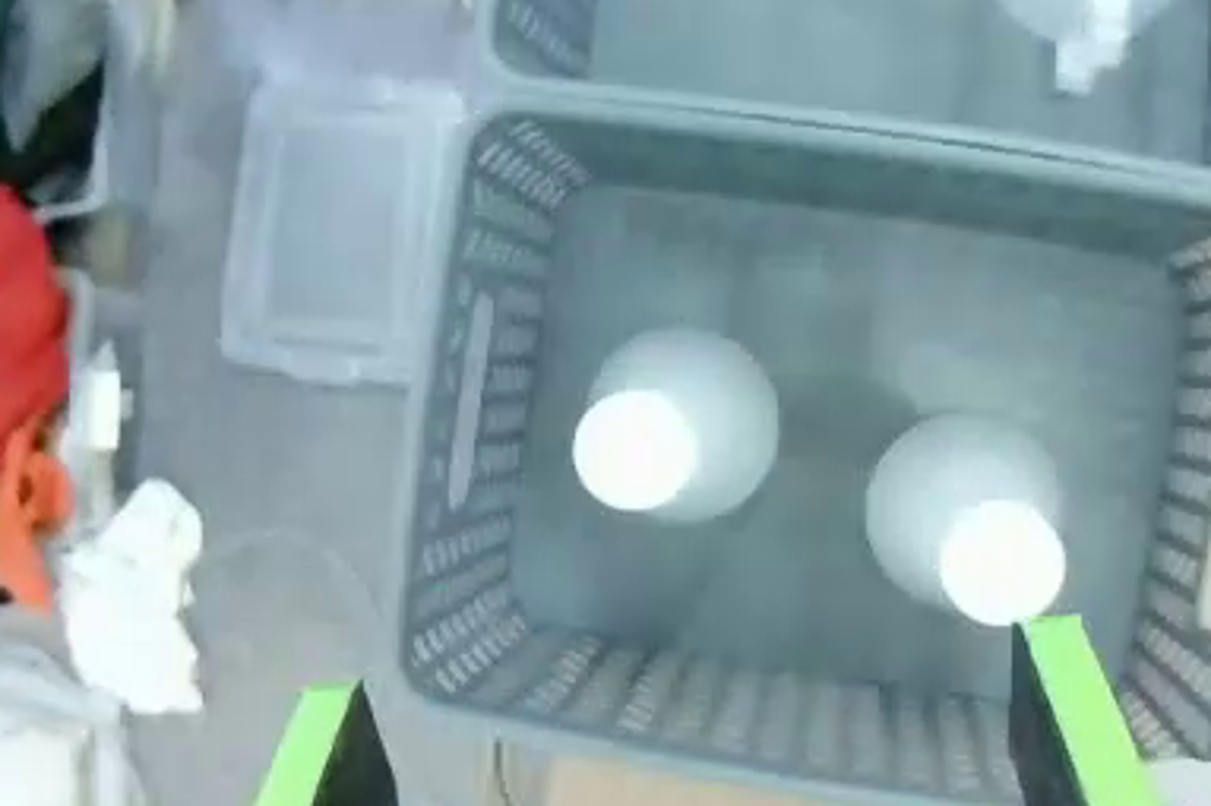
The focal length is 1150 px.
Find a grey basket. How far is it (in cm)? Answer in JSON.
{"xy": [902, 276], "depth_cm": 48.4}
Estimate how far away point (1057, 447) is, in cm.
46.8
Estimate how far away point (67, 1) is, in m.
1.423
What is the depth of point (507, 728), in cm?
39.4
